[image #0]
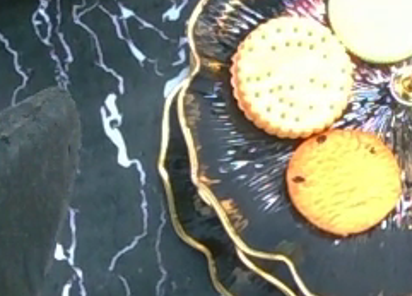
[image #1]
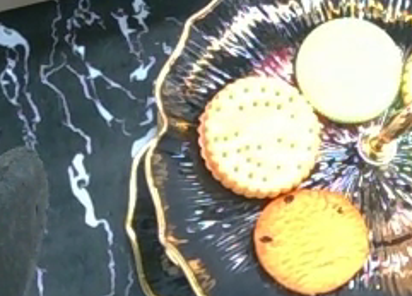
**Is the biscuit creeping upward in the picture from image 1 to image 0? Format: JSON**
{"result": "yes"}

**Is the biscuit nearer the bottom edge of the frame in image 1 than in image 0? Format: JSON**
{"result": "yes"}

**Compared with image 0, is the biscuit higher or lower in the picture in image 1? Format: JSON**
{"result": "lower"}

